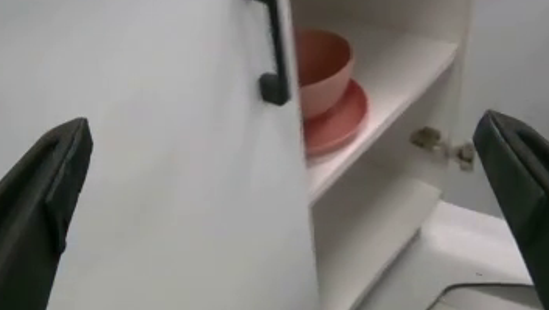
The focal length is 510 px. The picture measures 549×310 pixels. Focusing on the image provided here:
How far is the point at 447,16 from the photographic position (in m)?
0.717

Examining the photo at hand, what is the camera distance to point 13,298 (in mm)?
83

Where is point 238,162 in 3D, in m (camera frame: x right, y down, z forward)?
(-0.026, 0.006, 0.366)

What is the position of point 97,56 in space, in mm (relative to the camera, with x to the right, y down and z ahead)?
(-85, -47, 242)

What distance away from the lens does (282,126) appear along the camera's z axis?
40.5cm

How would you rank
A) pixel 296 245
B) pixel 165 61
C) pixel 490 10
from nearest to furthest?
pixel 165 61, pixel 296 245, pixel 490 10

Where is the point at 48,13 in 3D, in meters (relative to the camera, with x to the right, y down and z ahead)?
(-0.097, -0.061, 0.217)

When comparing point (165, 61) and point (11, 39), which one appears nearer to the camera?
point (11, 39)

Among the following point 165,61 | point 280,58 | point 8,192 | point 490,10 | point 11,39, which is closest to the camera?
point 8,192

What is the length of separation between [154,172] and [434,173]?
0.678 m

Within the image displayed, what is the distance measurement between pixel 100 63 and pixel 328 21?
612mm

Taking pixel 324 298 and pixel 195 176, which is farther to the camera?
pixel 324 298

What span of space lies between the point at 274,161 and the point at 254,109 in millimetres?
63

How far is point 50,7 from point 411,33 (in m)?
0.634

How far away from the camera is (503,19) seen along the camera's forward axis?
0.677m

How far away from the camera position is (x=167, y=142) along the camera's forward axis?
0.976ft

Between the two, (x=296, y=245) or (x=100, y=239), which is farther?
(x=296, y=245)

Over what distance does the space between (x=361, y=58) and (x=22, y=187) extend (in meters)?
0.663

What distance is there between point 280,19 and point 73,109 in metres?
0.147

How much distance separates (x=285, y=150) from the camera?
421 mm

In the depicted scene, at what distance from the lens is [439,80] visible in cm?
78.3

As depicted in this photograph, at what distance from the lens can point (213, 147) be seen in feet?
1.096

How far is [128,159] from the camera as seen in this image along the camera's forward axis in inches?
11.01
